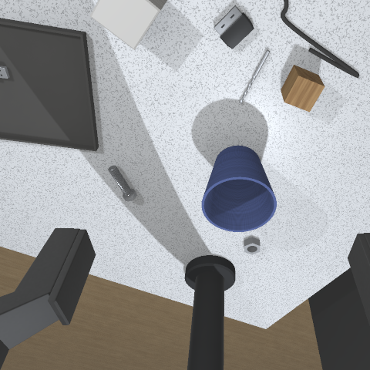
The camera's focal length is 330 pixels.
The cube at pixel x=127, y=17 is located 259 mm from the end effector's fingertips.
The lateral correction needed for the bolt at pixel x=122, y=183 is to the left.
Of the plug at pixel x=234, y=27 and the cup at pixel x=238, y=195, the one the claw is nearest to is the plug.
